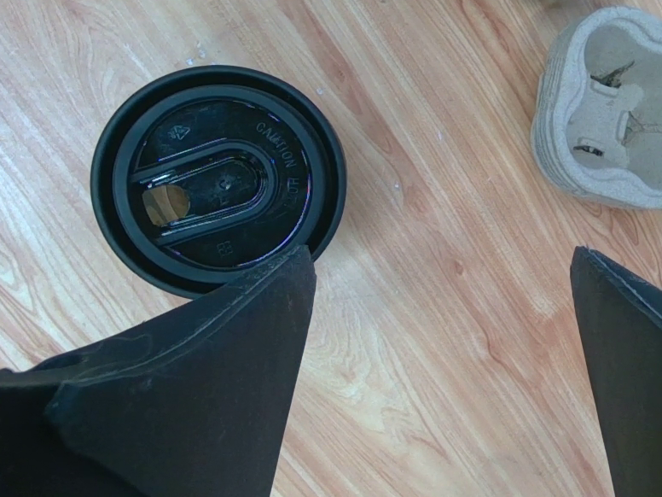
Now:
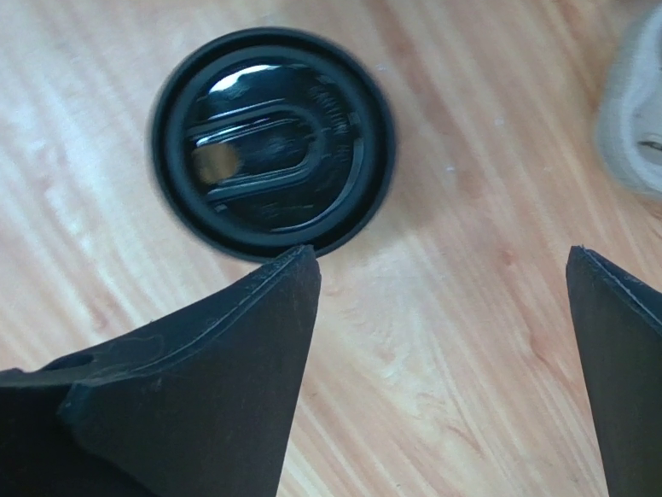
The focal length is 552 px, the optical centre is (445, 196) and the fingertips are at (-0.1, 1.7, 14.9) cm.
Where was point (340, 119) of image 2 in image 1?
[288, 153]
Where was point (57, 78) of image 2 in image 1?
out of view
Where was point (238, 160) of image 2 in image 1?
[188, 201]
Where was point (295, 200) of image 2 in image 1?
[249, 236]
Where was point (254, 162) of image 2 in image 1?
[205, 202]
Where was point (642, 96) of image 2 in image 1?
[573, 105]
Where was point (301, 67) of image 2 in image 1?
[245, 104]
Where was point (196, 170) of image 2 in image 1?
[146, 213]
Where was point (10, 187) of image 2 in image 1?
out of view
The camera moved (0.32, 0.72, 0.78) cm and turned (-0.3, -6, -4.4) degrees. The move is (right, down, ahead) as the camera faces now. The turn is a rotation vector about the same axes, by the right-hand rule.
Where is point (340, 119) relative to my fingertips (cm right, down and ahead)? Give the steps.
In image 1: (288, 153)
Lens distortion: small
Corrected for the turn = (288, 153) rotated by (0.3, 6, 4.4) degrees = (353, 142)
Disparity in y = 142 - 119 = 23 px
Pixels from centre = 142 - 196 = -54 px
Depth = (focal length * move down - pixels from centre * move ahead) / disparity = (552 * 0.72 - (-54) * 0.78) / 23 = (397.44 - (-42.12)) / 23 = 439.56 / 23 = 19.1 cm
Right of the camera = (x - centre x) * depth / focal length = (340 - 445) * 19.1 / 552 = -3.6 cm
Down from the camera = (y - centre y) * depth / focal length = (119 - 196) * 19.1 / 552 = -2.7 cm
Offset = (right, down, depth) - fingertips = (-3.6, -2.7, 19.1) - (-0.1, 1.7, 14.9) = (-3.5, -4.4, 4.2) cm
Would the fingertips close on that exact spot? no
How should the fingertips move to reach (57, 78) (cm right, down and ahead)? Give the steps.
In image 1: out of view, so can't triangulate
Depth by eye: about 27.1 cm
Right of the camera: about -19.3 cm
Down from the camera: about -5.9 cm
Offset = (right, down, depth) - fingertips = (-19.3, -5.9, 27.1) - (-0.1, 1.7, 14.9) = (-19.2, -7.6, 12.2) cm
Would the fingertips close on that exact spot? no
